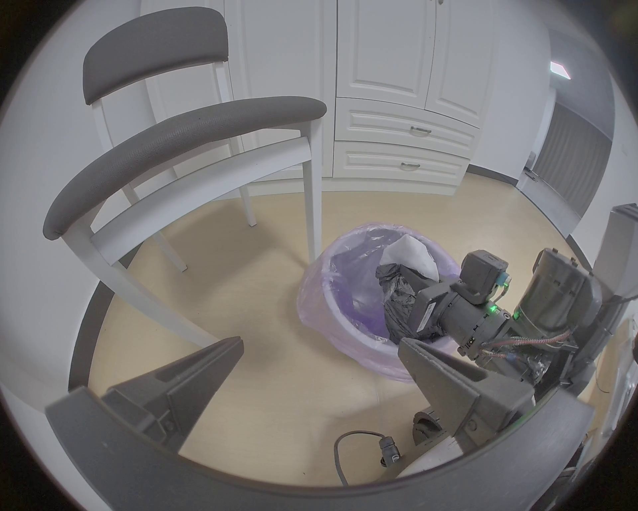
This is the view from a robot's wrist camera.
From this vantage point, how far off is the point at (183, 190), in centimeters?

14.8

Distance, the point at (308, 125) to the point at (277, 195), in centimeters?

67.1

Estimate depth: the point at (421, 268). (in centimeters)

18.6

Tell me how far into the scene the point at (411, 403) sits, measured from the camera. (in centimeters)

28.9

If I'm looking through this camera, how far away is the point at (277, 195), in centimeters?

85.0

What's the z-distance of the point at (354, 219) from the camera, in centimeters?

71.5

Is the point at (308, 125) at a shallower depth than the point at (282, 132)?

Yes

